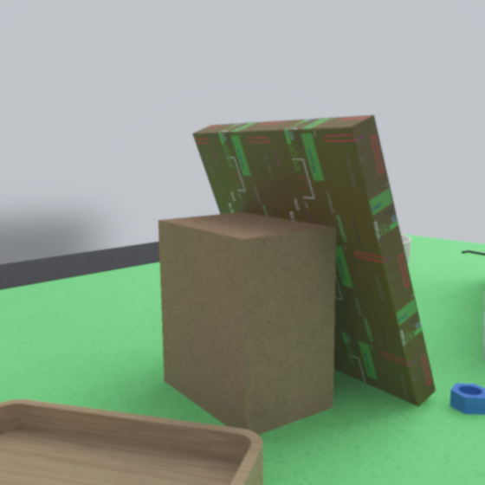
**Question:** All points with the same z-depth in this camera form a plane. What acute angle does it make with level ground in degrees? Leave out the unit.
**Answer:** 80

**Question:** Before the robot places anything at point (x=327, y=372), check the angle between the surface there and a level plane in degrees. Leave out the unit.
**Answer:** 90

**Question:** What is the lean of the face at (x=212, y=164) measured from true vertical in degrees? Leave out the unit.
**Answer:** 21

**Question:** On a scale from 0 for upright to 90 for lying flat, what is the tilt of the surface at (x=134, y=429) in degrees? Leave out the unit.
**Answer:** 0

